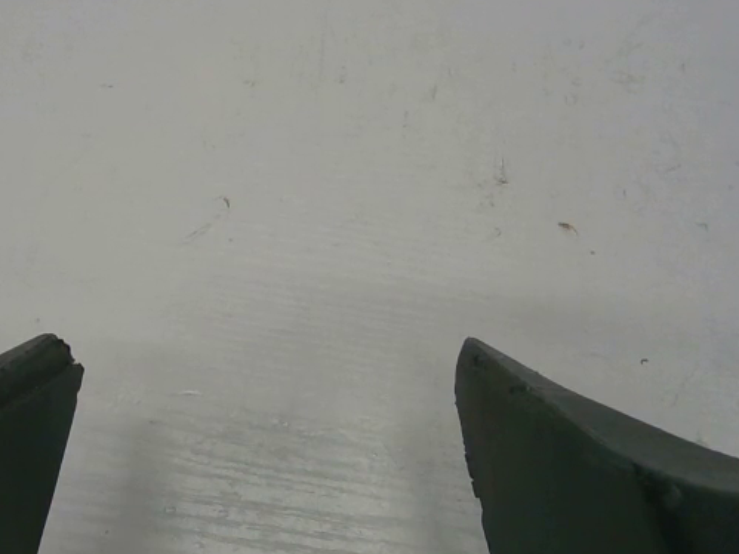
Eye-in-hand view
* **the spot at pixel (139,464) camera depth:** 17.5cm
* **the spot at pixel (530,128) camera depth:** 24.4cm
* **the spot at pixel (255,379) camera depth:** 19.0cm
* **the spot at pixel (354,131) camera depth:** 23.7cm
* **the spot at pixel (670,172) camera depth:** 23.9cm
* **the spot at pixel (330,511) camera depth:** 17.6cm
